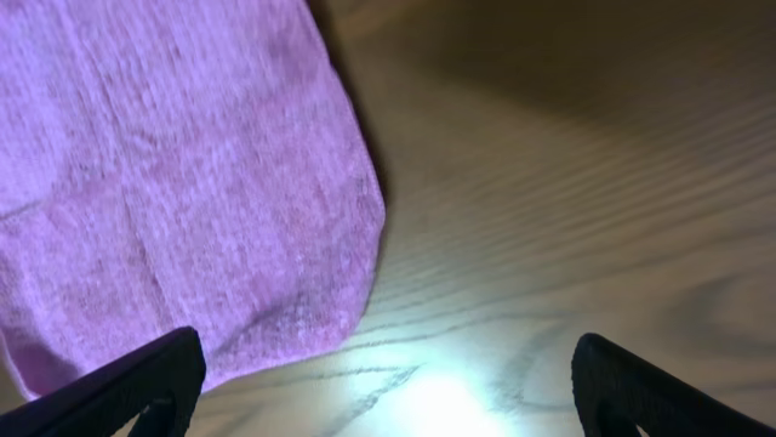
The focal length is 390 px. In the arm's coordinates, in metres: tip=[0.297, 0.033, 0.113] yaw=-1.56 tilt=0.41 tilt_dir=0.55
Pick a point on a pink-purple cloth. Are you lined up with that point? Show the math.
Pink-purple cloth: at (192, 213)
Spot straight below the gripper: (434, 263)
Offset right in the picture: about -0.153 m
Offset up in the picture: about 0.025 m
Picture right, in the arm's axes = (cos(yaw), sin(yaw)) = (cos(-1.56), sin(-1.56)) = (0.011, -1.000)
Picture up, in the arm's axes = (-sin(yaw), cos(yaw)) = (1.000, 0.011)
Move = offset right * picture right + offset up * picture up = -0.153 * (0.011, -1.000) + 0.025 * (1.000, 0.011) = (0.023, 0.153) m
New position = tip + move = (0.297, 0.033) + (0.023, 0.153) = (0.320, 0.186) m
Distance to move = sqrt(0.023^2 + 0.153^2) = 0.155 m
Lined up (within 0.02 m)? 0.155 >= 0.02, so no
